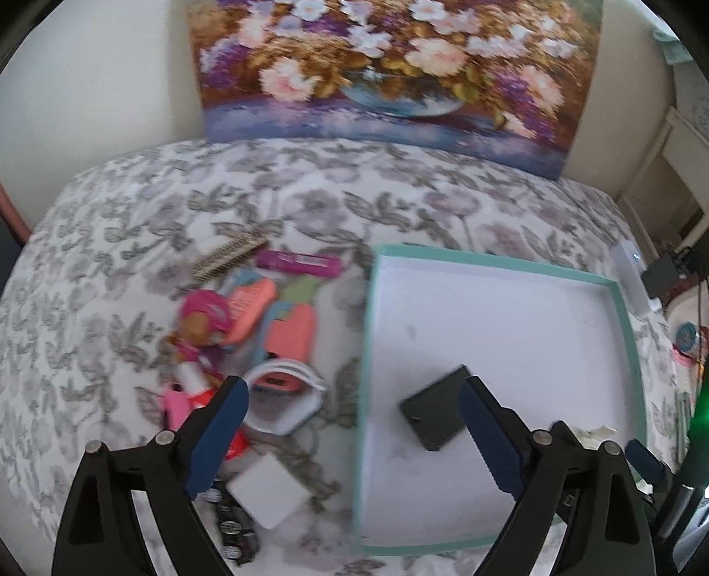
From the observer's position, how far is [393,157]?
0.36 m

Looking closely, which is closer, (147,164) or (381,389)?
(381,389)

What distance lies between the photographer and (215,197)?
1.028ft

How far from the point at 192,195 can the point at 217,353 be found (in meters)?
0.24

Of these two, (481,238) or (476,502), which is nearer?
(476,502)

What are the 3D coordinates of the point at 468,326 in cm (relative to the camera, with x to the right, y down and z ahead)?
(9.9, 3.2, 22.7)

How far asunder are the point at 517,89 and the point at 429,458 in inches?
17.89

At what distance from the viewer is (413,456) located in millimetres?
174

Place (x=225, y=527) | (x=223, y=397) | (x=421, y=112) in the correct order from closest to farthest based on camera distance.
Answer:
1. (x=223, y=397)
2. (x=225, y=527)
3. (x=421, y=112)

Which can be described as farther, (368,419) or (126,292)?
(126,292)

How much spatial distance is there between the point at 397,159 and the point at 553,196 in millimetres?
255

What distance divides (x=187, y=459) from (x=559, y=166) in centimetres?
54.2

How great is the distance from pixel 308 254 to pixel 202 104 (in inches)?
13.72

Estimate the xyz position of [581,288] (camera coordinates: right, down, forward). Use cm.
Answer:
(26.2, -0.4, 24.6)

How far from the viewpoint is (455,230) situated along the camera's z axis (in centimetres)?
28.9

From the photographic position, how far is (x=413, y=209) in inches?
11.84

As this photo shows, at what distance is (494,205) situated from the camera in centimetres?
31.2

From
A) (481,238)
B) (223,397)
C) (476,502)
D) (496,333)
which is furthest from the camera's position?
(481,238)

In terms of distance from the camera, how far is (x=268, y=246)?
0.886 ft

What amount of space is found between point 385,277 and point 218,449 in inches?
7.88

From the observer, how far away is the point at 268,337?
0.20 meters

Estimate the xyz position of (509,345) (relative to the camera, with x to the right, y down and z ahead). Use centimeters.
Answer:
(13.8, 4.9, 21.8)

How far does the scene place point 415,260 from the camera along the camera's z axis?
0.24 m
